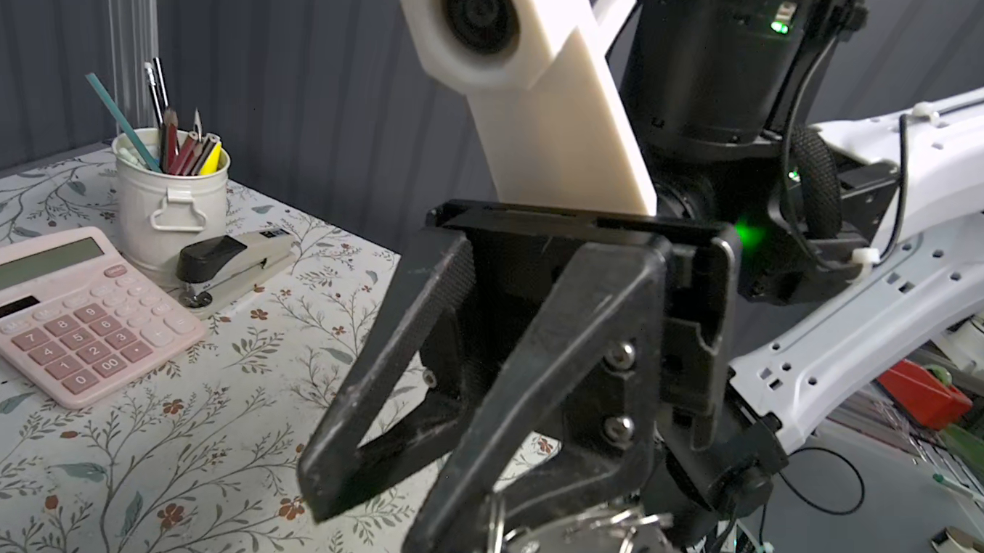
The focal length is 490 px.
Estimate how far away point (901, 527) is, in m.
0.569
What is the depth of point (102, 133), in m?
0.668
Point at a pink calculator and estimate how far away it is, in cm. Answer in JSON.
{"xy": [53, 299], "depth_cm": 39.6}
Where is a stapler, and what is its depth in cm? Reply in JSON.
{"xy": [227, 263], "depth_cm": 46.7}
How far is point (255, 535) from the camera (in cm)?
33.3
